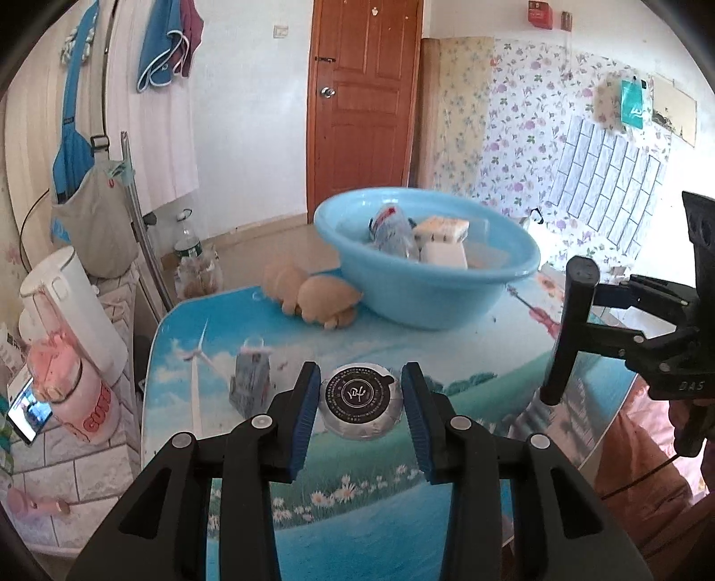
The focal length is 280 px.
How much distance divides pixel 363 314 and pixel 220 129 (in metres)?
1.328

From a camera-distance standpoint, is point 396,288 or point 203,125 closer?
point 396,288

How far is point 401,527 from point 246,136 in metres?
1.526

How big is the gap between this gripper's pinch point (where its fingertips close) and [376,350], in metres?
0.114

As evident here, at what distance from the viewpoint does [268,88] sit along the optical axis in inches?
40.56

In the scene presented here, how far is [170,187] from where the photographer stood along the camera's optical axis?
659 mm

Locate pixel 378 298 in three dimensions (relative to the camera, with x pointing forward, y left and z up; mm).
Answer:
(253, -18, 2)

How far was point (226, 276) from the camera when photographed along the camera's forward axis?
118.7 cm

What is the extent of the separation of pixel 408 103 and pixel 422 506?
2021mm

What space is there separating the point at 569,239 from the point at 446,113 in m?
1.113

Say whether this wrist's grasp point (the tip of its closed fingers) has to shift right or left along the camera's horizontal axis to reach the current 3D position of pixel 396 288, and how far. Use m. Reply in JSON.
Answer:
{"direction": "right", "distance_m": 0.031}

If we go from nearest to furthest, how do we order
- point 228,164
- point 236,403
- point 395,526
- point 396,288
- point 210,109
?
point 395,526
point 236,403
point 396,288
point 210,109
point 228,164

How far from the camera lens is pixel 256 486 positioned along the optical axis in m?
0.051

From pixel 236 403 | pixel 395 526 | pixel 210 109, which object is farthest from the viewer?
pixel 210 109

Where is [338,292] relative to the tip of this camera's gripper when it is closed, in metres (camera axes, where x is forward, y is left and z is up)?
(0.109, 0.017, 0.041)

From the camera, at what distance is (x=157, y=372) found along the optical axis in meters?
0.203

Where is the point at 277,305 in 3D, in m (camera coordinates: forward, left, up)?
(0.288, 0.087, -0.006)

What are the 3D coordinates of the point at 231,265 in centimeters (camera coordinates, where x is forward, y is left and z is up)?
(125.8, 63.1, 17.3)

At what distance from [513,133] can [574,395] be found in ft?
5.196

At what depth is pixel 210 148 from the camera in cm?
106.2

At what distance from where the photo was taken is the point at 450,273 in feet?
0.591

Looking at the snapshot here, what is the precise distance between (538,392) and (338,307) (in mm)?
201

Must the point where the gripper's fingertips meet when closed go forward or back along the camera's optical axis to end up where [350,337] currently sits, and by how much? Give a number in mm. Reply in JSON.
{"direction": "forward", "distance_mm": 125}

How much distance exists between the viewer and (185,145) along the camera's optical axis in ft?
2.087

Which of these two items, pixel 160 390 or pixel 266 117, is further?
pixel 266 117

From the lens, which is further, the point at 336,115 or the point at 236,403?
the point at 336,115

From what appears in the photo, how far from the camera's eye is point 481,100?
1223mm
